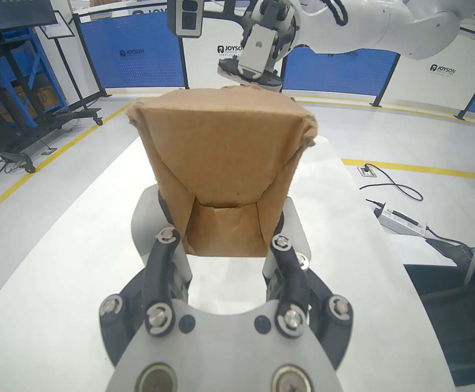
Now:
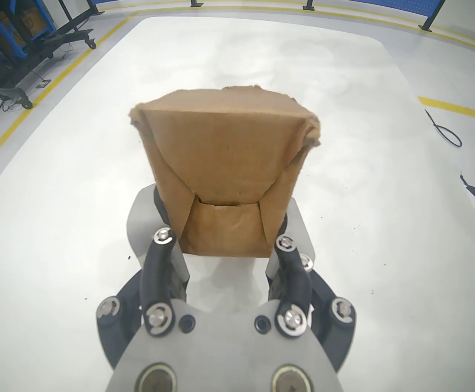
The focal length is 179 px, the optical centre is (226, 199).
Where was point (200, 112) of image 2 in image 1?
moved
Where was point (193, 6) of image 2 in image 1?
hidden
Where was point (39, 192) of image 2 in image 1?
[67, 267]
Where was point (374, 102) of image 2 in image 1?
[320, 189]
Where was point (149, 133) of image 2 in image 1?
on the gripper
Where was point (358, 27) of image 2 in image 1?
[318, 110]
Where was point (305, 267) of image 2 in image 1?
on the gripper
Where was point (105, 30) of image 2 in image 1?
[112, 110]
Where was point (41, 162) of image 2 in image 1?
[68, 241]
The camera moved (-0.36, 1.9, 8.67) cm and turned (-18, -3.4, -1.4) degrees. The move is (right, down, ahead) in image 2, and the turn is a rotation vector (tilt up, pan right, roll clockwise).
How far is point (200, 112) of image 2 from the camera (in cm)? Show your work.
In image 1: it moved, so can't triangulate
Depth ≈ 6.0 cm
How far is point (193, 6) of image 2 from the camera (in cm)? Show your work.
In image 1: hidden, so can't triangulate
Depth ≈ 212.9 cm
